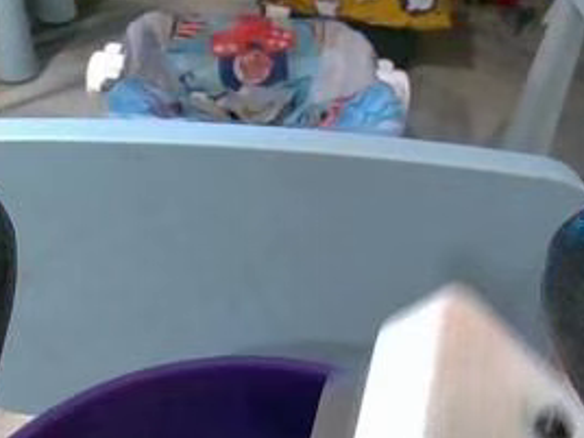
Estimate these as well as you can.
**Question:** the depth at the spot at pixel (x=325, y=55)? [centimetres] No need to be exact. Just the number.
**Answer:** 139

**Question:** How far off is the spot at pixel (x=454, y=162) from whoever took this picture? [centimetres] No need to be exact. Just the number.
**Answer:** 46

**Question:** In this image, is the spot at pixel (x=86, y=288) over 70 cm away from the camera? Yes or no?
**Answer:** no

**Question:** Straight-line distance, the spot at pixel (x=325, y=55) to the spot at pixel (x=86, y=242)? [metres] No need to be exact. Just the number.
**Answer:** 0.96

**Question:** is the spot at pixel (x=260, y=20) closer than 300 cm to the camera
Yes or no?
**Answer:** yes

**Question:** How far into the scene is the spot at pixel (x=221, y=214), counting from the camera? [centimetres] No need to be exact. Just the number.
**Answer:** 47

